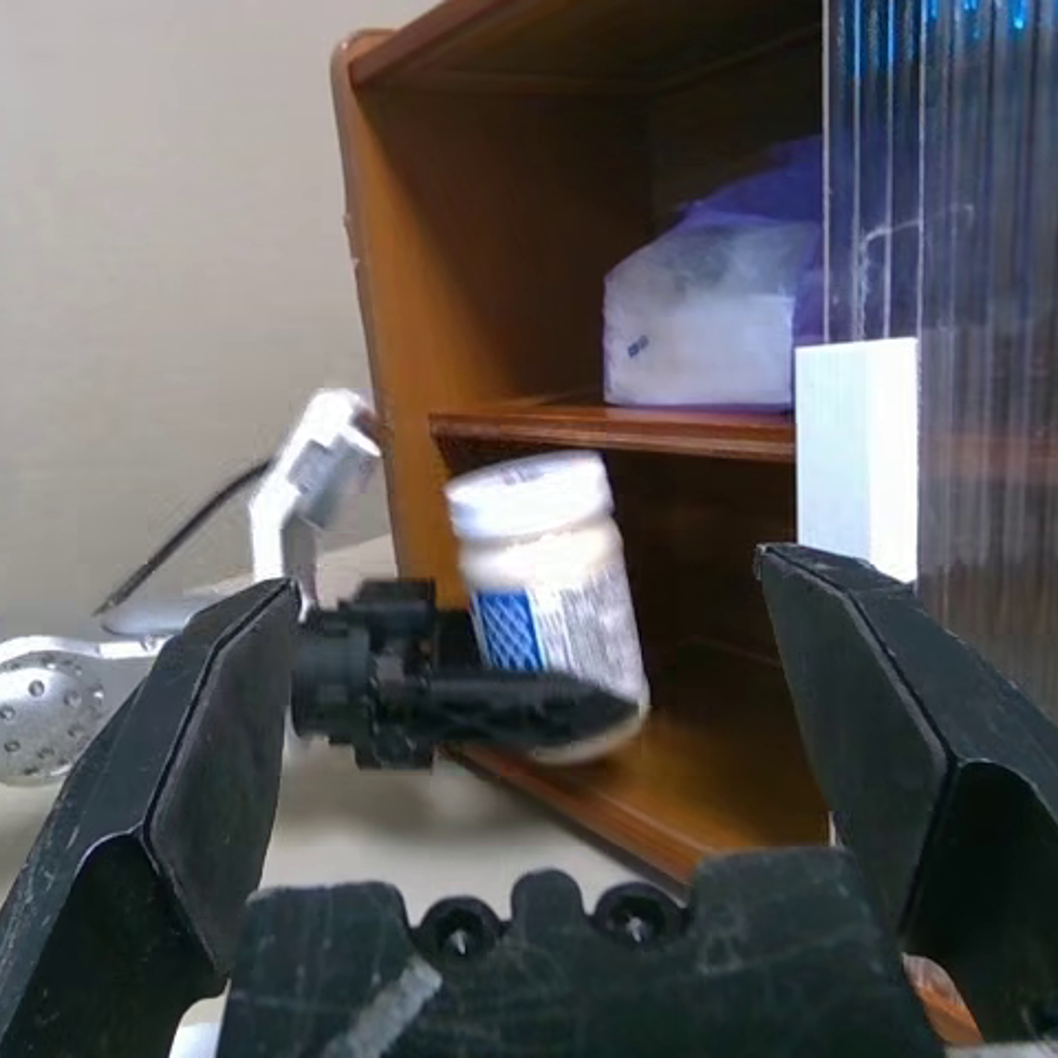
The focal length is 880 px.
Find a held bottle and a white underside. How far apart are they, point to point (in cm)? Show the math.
Held bottle: at (543, 587), depth ≈ 27.5 cm
White underside: at (715, 285), depth ≈ 26.3 cm
Gap across the image ≈ 10.5 cm
Depth gap = 27.5 − 26.3 = 1.2 cm
Straight-line distance = √(gap across the image² + depth gap²) = √(10.5² + 1.2²) = 10.6 cm
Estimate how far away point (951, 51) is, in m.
0.178
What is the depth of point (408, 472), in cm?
37.4
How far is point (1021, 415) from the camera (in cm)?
17.8
